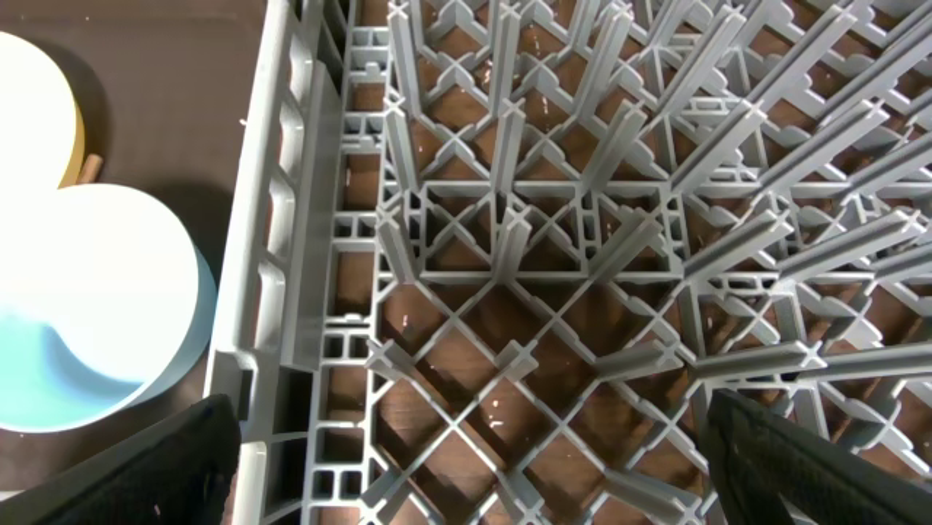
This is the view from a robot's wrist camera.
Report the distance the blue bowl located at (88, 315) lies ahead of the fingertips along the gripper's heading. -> It's 15.4 cm.
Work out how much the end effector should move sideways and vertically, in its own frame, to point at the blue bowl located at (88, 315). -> To center the blue bowl located at (88, 315) on the tool axis, the gripper moves 21.2 cm to the left and 6.7 cm down.
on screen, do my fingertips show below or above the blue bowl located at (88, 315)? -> The fingertips appear below the blue bowl located at (88, 315) in the photo.
